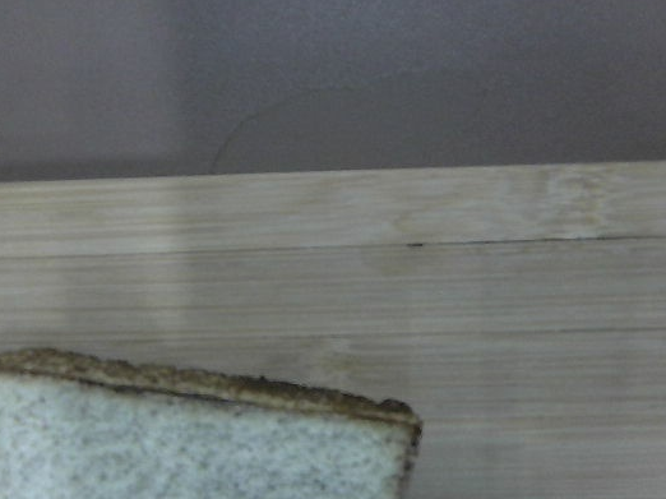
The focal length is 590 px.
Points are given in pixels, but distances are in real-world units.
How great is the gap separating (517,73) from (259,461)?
12.2 centimetres

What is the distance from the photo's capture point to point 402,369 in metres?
0.151

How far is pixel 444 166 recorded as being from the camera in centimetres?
16.4

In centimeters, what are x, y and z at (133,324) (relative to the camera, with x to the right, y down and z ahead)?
(-5.2, 2.0, 15.3)

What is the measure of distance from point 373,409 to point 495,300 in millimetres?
41

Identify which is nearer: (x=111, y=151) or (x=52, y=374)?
(x=52, y=374)

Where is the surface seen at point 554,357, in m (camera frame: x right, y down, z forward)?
(0.055, 0.027, 0.149)

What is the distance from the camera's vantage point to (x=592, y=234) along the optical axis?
0.480ft

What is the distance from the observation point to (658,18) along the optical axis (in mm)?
159

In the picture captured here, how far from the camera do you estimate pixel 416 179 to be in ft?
0.484

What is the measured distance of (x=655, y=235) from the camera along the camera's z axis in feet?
0.478

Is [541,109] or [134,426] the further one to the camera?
[541,109]

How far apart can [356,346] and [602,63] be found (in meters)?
0.101

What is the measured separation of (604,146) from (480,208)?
0.044 metres

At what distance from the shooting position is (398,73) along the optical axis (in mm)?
163

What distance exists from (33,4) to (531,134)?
0.477 ft

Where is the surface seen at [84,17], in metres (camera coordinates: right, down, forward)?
(-0.071, -0.066, 0.166)

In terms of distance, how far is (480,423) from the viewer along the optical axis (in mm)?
151

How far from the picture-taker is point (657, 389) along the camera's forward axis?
0.149 meters

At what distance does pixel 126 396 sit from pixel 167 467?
2.0 cm
